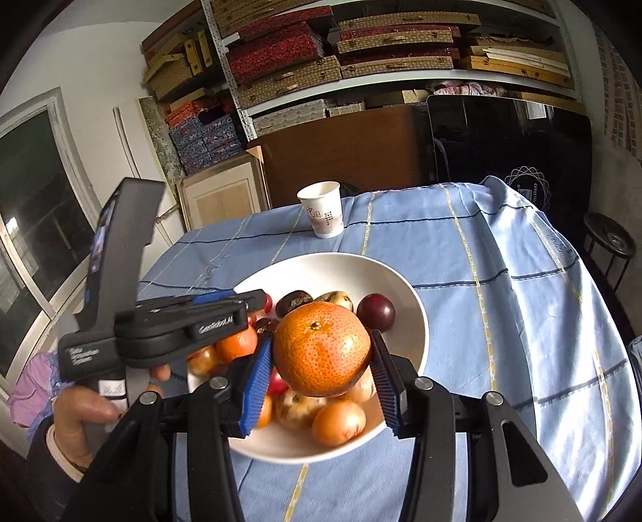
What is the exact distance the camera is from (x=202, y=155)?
1.326m

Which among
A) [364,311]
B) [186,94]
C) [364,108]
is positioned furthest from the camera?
[186,94]

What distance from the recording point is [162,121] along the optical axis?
1162 millimetres

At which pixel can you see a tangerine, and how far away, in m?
[321, 348], 0.102 m

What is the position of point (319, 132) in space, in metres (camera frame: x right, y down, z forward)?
(-0.014, -0.686, 1.060)

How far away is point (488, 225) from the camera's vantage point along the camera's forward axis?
1.038ft

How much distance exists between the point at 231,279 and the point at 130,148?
54.00 inches

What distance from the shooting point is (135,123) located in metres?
0.966

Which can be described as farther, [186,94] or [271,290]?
[186,94]

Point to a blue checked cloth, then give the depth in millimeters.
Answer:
[502, 289], 231 millimeters

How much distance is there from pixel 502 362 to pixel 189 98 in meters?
1.852

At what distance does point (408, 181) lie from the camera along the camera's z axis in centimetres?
109.2

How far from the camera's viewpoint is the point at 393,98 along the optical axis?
36.89 inches

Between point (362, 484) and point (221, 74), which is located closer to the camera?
point (362, 484)

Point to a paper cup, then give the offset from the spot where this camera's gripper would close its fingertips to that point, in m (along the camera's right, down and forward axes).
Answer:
[323,209], offset (0.000, -0.141, 0.262)

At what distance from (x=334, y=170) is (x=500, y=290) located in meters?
1.074

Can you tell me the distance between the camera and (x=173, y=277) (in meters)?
0.478

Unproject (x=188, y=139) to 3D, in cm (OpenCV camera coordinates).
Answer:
(-86.9, -87.5, 125.8)

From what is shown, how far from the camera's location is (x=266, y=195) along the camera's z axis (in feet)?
4.013

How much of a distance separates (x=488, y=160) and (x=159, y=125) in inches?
74.88

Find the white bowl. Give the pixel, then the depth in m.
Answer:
(405, 297), 0.242 m
